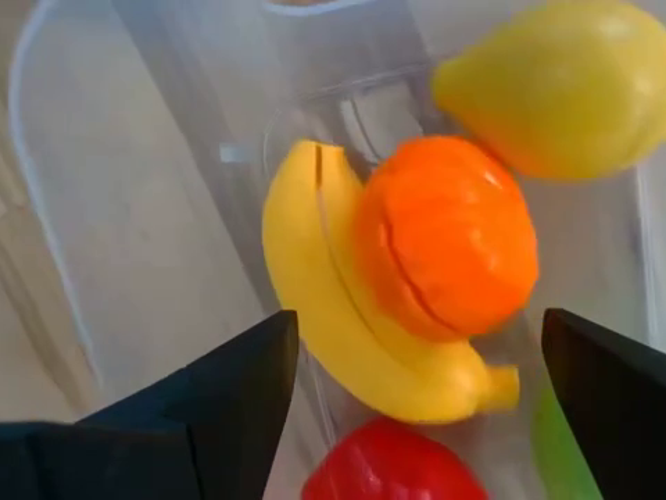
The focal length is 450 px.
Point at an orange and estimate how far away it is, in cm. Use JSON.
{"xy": [444, 231], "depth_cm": 10.7}
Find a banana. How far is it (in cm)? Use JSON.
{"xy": [425, 381], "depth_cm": 12.5}
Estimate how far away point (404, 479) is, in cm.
13.0
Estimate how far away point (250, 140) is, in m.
0.156
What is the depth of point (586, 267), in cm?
15.0
